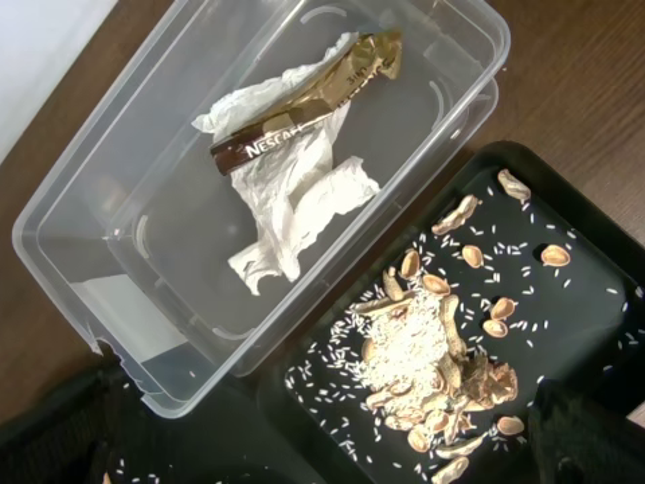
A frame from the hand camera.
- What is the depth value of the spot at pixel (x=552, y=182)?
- about 316mm
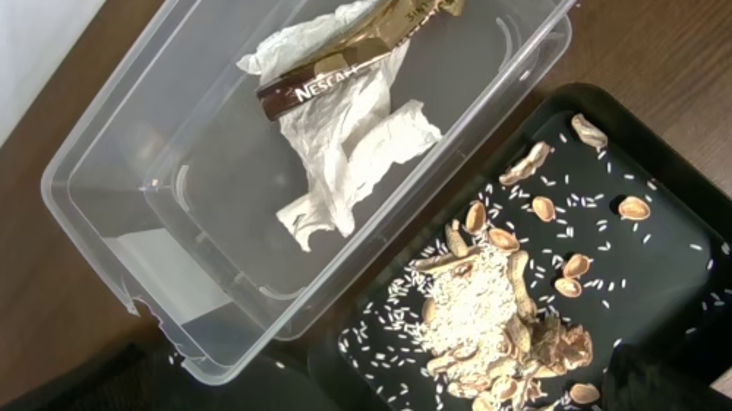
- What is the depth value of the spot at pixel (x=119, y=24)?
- about 421mm
